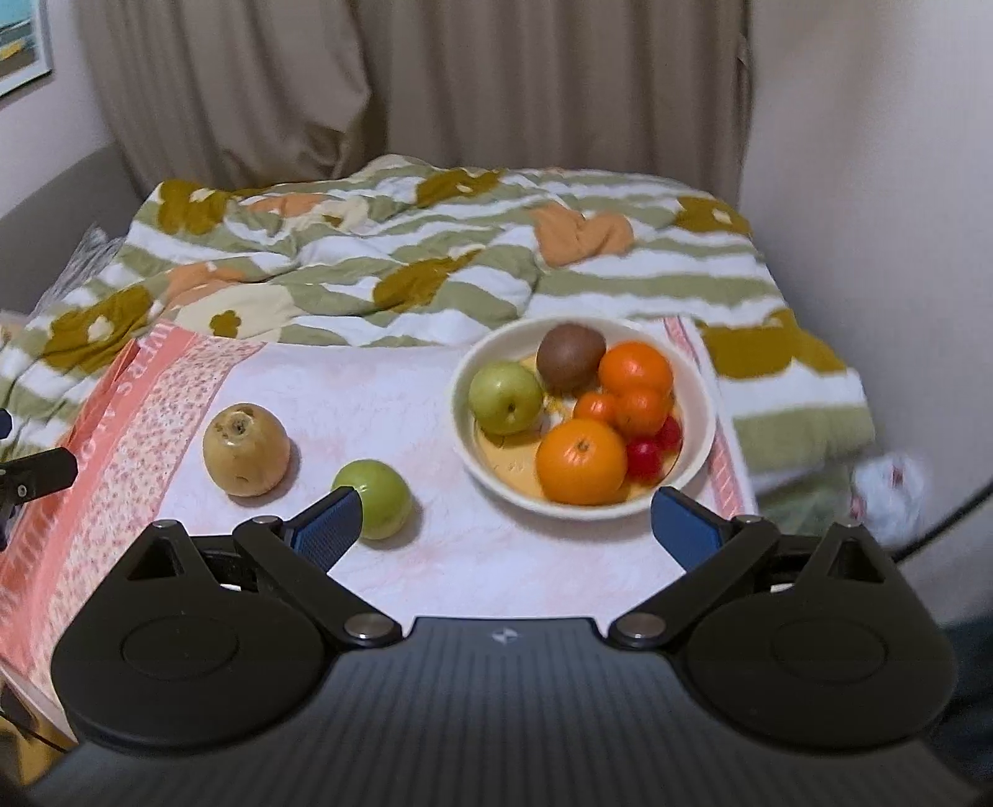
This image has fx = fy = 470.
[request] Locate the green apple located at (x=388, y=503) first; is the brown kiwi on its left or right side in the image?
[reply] right
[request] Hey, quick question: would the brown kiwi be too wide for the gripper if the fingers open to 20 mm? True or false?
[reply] True.
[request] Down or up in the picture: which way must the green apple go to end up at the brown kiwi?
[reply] up
